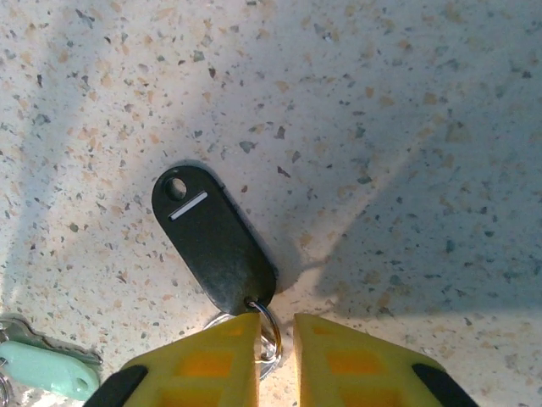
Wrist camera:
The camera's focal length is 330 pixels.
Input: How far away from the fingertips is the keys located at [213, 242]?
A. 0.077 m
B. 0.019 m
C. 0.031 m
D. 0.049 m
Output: C
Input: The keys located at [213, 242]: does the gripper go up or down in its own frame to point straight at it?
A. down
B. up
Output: B
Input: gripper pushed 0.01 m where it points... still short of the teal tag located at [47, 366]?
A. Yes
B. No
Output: A
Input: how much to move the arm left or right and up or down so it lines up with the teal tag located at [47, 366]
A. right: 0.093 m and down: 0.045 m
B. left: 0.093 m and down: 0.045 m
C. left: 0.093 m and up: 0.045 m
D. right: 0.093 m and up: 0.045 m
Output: B
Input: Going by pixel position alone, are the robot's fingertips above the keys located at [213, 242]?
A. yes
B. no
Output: B
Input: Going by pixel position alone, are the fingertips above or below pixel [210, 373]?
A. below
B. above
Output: B
